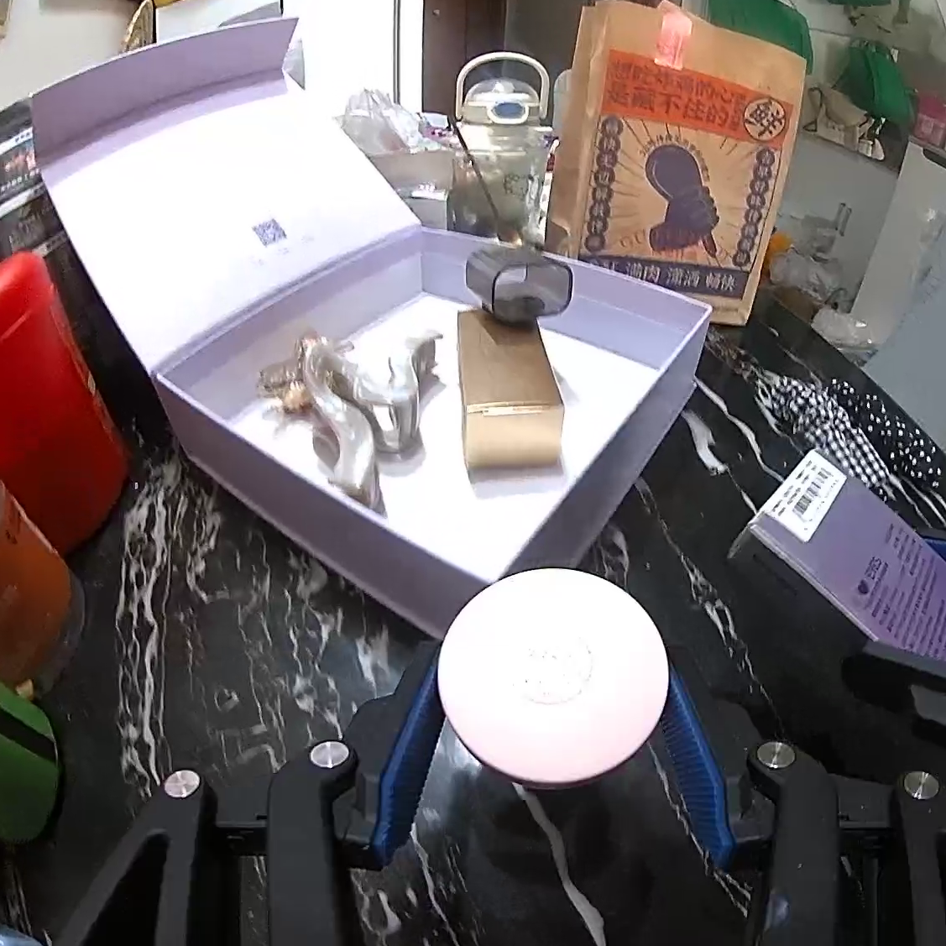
Looking through the camera, how would the round pink compact at pixel <551, 667> have to move, left/right, up/down and forward/back, to end up at the brown paper bag at pixel <682, 122>? (in millimeters) Roughly is fine. Use signs: + is right and up and forward. Answer in JSON. Answer: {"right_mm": 86, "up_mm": 288, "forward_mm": 144}
From the viewpoint of the camera, is the purple carton at pixel <822, 524> to the right or left of the round pink compact? Answer in JSON. Answer: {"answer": "right"}
Direction check: does moving the lilac box at pixel <215, 243> to the round pink compact mean going left or right in the image? Answer in JSON. Answer: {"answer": "right"}
Imagine someone sliding the purple carton at pixel <822, 524> over to the gold carton at pixel <509, 391>. Right or left, in the image? Answer in JSON. Answer: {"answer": "left"}
